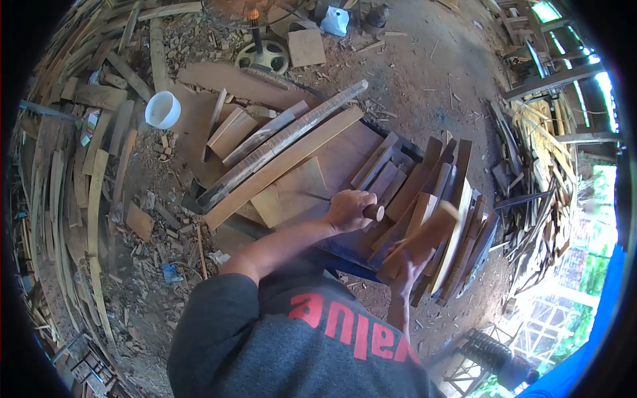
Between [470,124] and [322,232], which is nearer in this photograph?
[322,232]

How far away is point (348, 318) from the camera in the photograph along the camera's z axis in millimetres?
233

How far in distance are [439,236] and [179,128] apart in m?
0.796

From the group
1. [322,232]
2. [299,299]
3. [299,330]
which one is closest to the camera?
[299,330]

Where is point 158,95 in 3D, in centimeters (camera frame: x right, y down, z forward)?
(-50.8, -33.1, 43.4)

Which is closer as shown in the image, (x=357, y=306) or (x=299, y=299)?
(x=299, y=299)

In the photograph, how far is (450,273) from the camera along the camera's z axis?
61.6 centimetres

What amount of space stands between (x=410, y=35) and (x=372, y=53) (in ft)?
2.200

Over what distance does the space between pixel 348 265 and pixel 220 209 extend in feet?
1.450

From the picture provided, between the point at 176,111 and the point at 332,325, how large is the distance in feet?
2.178

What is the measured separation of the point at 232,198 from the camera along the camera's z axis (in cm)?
55.4

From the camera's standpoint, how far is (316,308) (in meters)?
0.215

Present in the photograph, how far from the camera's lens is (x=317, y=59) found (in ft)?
3.940

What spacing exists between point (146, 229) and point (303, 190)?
1324mm

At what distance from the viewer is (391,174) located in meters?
0.624

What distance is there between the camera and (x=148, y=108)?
0.426 meters

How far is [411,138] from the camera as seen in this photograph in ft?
4.566

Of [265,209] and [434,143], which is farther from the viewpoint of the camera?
[434,143]

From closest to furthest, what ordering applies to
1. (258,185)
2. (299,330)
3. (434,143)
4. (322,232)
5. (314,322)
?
(299,330), (314,322), (322,232), (258,185), (434,143)

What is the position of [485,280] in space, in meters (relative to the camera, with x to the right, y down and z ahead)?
(1.960, 0.944, 1.666)

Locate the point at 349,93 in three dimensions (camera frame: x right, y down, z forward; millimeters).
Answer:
(98, -338, 583)

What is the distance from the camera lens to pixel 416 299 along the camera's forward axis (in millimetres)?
615

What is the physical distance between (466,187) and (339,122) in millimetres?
498
